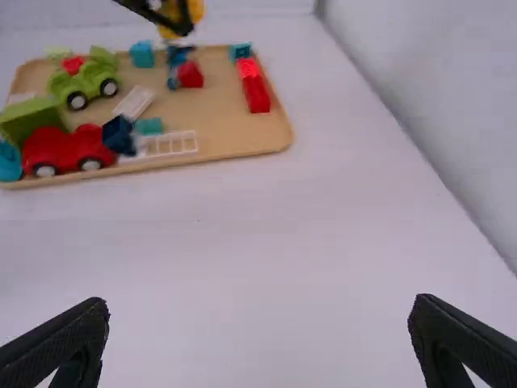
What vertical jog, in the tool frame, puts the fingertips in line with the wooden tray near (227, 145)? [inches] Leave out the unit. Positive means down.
+2.0
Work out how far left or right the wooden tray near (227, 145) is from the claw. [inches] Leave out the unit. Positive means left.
+1.8
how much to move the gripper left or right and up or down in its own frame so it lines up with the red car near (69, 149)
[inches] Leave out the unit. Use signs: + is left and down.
+8.7, +1.4
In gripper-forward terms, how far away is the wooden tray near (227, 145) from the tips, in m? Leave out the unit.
0.348
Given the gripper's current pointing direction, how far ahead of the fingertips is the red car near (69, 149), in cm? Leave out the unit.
27.8
